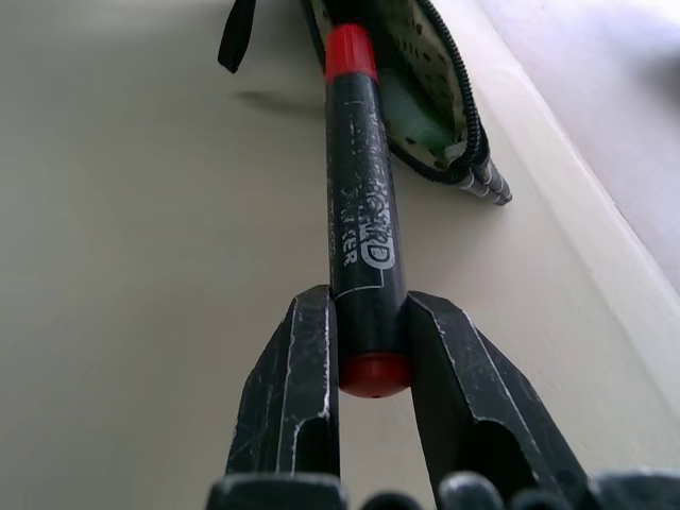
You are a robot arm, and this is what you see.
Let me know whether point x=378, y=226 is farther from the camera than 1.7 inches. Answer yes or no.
Yes
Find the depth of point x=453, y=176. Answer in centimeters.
The camera is 17.5 centimeters from point x=453, y=176.
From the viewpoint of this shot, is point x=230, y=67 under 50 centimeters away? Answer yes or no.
Yes
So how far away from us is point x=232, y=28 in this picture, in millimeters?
The camera is 201 millimeters from point x=232, y=28.
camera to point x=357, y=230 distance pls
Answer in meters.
Close to 0.099 meters.
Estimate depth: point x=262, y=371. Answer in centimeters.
It's about 6.7 centimeters away.
